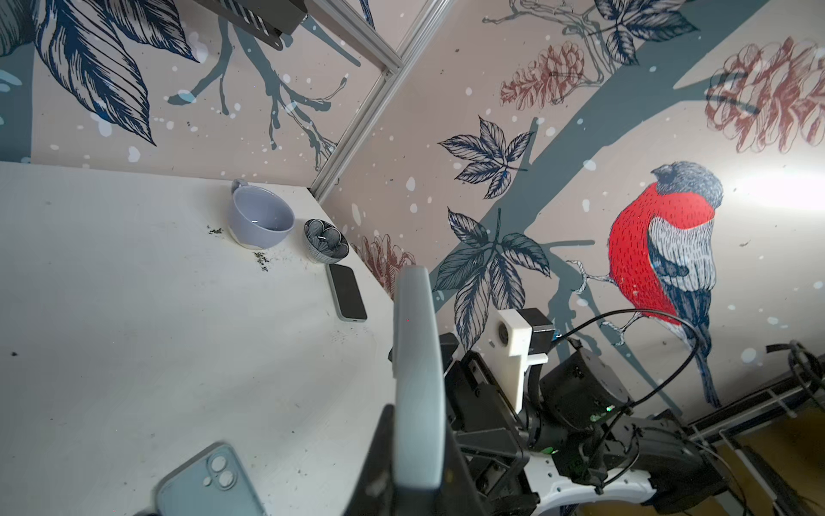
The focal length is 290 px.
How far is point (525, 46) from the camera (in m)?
0.628
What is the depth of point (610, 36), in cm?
55.8
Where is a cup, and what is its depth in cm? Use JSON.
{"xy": [256, 230], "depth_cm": 51.8}
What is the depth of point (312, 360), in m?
0.505
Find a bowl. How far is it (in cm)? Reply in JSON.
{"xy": [336, 250], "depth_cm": 70.1}
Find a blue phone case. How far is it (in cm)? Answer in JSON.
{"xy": [207, 488], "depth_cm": 31.5}
